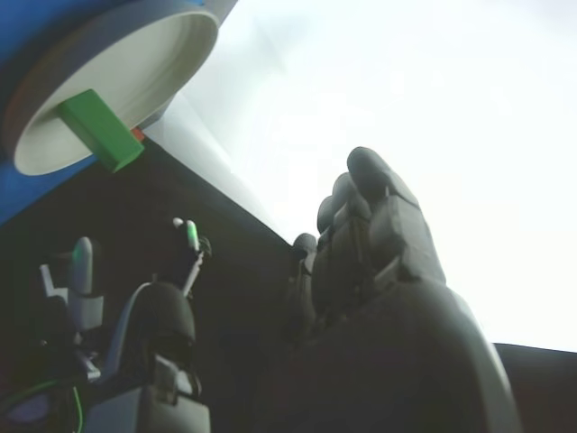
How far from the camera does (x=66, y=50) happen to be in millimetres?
164

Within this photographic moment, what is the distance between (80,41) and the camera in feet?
0.544

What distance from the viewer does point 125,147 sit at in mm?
257

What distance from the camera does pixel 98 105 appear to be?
253 mm

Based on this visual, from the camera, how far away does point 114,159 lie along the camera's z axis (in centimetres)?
25.2

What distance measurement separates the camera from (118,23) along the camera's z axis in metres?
0.174
